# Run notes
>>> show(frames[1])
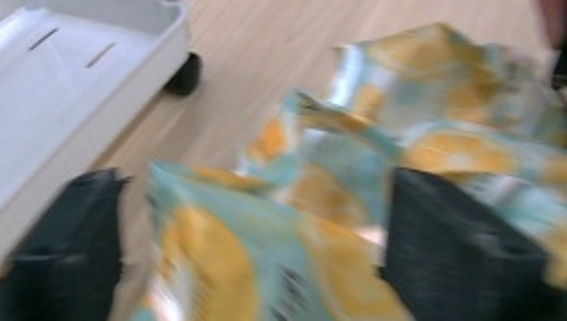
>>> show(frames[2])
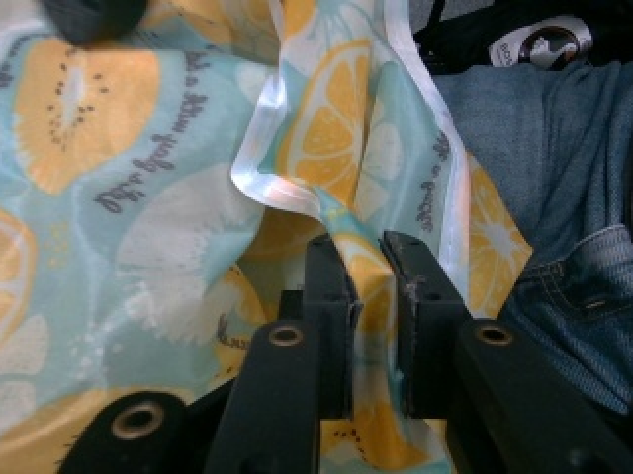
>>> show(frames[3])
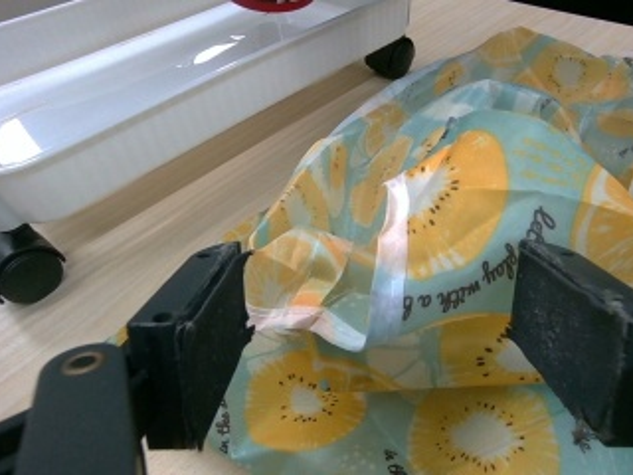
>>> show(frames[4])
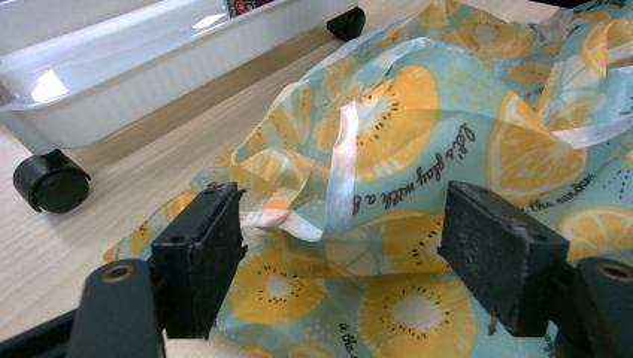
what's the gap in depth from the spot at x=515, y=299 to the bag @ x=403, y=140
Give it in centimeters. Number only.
3.5

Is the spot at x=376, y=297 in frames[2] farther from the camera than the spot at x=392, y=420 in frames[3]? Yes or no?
no

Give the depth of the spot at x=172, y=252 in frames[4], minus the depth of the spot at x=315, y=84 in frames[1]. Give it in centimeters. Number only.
-32.9

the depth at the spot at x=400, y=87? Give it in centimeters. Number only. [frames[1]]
31.2

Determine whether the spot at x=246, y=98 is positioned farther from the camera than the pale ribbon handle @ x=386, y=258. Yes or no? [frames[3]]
yes

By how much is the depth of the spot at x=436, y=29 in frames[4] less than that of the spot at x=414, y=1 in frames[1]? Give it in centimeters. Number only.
21.0

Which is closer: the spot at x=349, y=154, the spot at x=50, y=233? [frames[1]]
spot at x=50, y=233

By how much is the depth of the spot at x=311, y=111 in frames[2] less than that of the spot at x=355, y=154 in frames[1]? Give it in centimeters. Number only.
18.4

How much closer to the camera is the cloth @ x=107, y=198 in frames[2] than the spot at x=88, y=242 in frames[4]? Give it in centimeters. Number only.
11.7

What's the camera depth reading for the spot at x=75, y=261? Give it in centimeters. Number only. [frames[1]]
6.6

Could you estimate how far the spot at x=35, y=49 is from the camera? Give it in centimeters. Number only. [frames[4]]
29.7

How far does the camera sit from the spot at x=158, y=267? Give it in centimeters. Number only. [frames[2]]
8.6

